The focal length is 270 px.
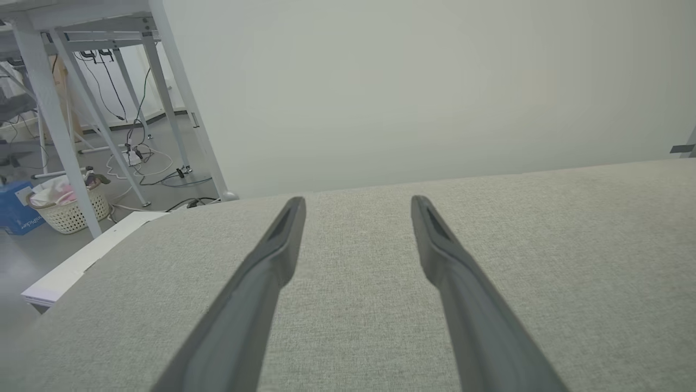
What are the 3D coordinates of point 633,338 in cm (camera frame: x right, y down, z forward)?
(20.9, 11.1, 18.0)

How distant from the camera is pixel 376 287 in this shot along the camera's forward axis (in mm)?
244

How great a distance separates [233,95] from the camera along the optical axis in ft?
1.897

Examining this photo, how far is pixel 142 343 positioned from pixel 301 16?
0.546 m

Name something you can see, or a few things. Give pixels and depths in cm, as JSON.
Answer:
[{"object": "pale wall", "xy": [435, 81], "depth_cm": 55.0}]

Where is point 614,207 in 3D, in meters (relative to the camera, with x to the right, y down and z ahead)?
(0.327, 0.025, 0.312)

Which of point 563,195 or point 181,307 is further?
point 563,195

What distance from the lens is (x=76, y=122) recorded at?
236.2cm

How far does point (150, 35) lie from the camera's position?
46.14 inches

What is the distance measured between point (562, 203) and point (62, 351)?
0.561 meters

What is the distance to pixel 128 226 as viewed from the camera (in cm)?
76.2

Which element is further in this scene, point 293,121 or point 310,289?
point 293,121

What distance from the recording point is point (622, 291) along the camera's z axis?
0.212 meters

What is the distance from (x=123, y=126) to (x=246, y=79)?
251.2cm

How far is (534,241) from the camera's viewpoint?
27.2cm

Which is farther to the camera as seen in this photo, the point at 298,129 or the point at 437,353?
the point at 298,129

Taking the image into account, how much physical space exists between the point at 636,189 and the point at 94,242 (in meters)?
1.171

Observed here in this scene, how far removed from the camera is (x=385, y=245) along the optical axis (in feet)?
0.955
